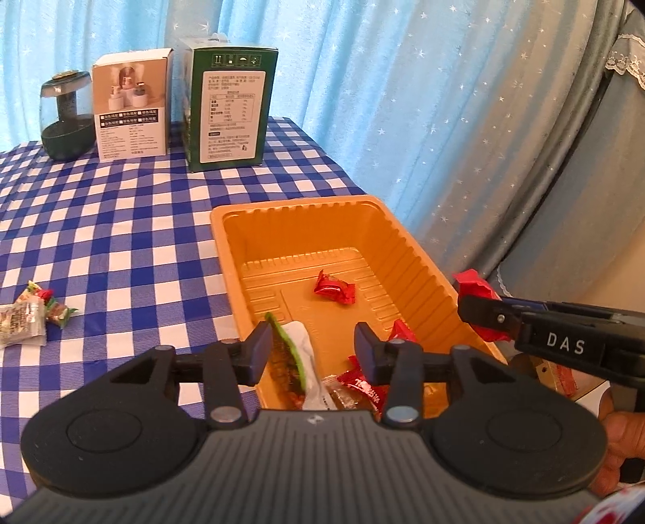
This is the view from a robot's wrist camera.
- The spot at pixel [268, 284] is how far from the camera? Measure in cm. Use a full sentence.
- The spot at pixel [268, 284] appears at a camera distance of 33.2 cm.
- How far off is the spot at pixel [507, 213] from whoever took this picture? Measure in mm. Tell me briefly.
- The spot at pixel [507, 213] sits 1043 mm from the camera.
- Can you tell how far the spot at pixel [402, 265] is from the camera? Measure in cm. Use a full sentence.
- The distance from the camera to the spot at pixel [402, 265] is 34.1 cm.
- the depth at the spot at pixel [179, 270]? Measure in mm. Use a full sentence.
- The spot at pixel [179, 270] appears at a camera distance of 318 mm.
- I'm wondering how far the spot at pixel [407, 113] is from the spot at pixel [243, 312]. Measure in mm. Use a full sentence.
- The direct distance between the spot at pixel [243, 312] and the spot at pixel [407, 113] works out to 780 mm.
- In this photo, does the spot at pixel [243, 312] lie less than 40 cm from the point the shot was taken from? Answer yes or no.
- Yes.
